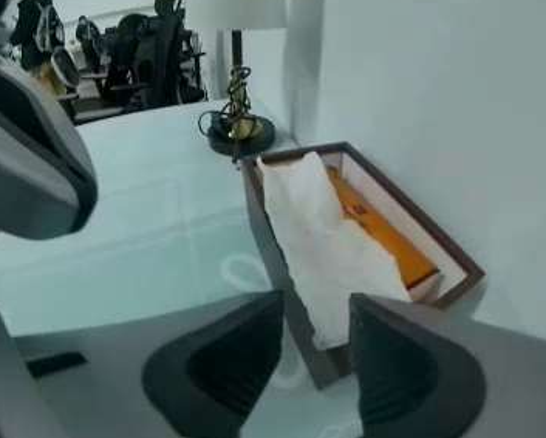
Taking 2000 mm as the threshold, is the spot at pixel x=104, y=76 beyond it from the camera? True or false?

False.

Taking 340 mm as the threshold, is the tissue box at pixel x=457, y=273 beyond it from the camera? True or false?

False.

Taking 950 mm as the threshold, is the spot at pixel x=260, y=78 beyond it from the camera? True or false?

False.

